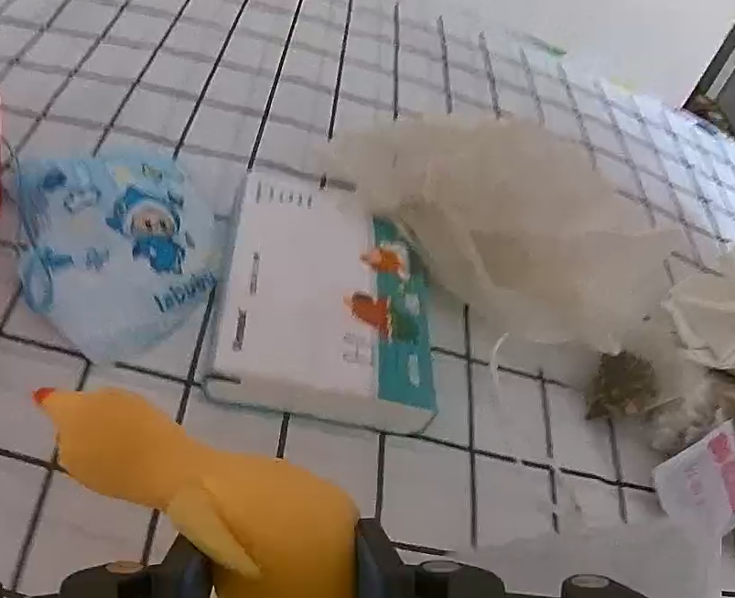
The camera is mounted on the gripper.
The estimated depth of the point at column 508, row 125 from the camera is 30 centimetres.
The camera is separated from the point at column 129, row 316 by 26 centimetres.
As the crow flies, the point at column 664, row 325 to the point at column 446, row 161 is 14 centimetres.
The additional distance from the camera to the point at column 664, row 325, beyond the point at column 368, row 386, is 8 centimetres.
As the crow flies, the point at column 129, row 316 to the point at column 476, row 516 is 16 centimetres.
